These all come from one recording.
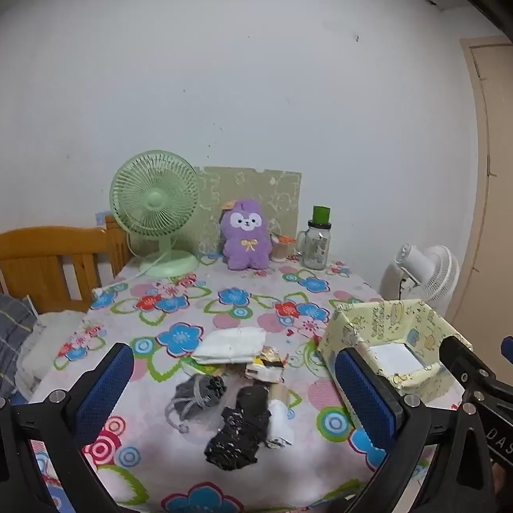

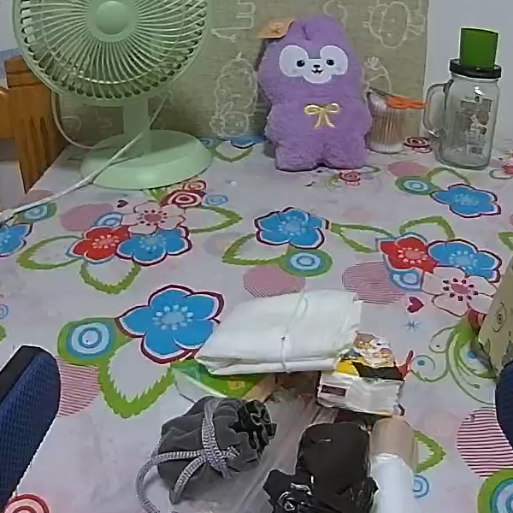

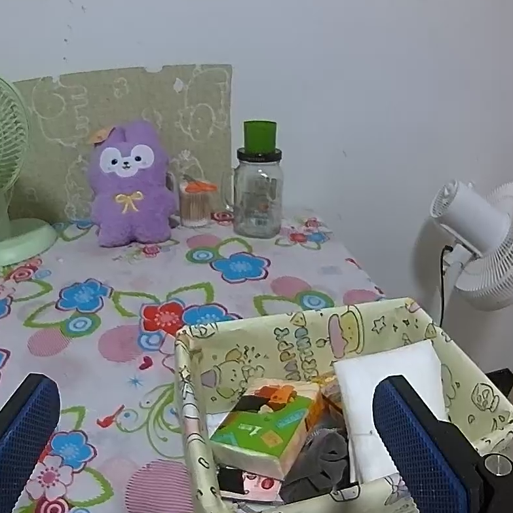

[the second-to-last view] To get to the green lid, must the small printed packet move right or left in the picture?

Right.

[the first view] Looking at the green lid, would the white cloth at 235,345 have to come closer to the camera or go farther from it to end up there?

Farther.

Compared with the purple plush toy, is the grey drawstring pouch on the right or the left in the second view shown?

Left.

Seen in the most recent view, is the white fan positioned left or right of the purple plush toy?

Right.

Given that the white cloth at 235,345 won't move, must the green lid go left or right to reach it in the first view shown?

Left.

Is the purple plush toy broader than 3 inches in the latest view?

Yes.

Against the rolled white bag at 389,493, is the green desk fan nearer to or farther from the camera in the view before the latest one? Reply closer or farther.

Farther.

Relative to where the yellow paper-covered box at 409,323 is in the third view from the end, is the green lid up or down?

Up.

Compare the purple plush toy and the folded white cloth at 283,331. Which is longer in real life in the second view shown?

The purple plush toy.

